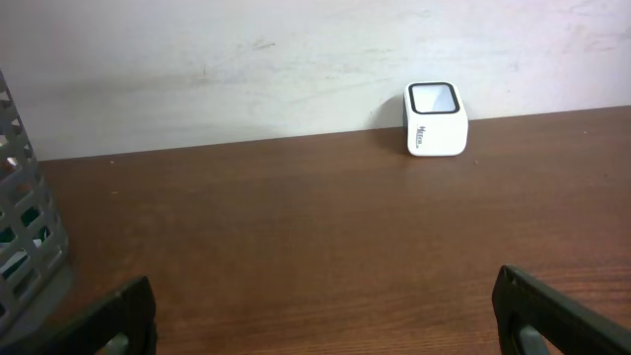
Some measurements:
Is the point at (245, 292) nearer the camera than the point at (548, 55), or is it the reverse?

The point at (245, 292)

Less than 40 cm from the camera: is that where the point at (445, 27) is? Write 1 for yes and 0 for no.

0

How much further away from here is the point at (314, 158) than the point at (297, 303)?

25 cm

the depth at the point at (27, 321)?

27 cm

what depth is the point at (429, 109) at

51 cm

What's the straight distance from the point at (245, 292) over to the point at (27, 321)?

18 cm

